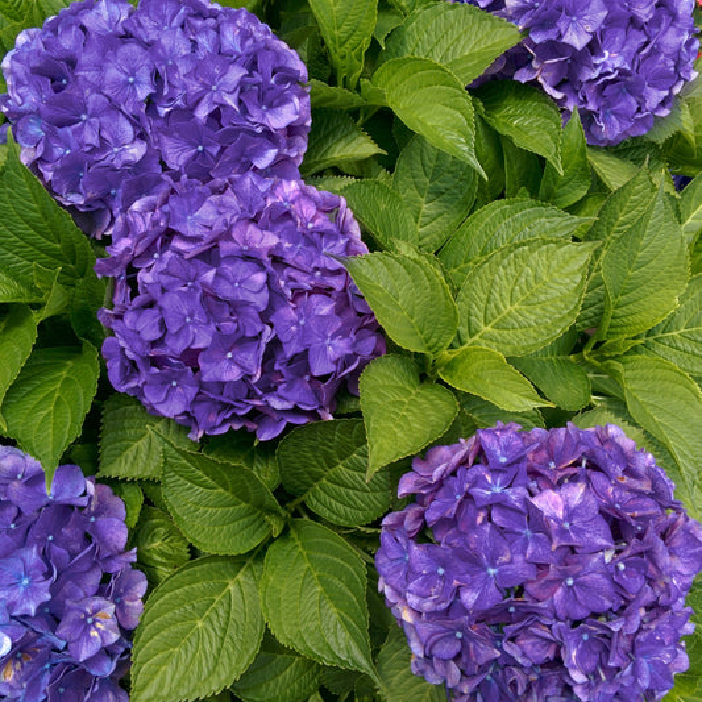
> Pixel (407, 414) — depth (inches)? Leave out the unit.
27.7
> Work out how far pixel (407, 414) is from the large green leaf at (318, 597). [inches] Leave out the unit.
4.7
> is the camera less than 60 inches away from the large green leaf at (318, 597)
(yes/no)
yes
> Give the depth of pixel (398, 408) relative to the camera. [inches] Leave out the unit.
27.7
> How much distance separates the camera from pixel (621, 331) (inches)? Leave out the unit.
30.8
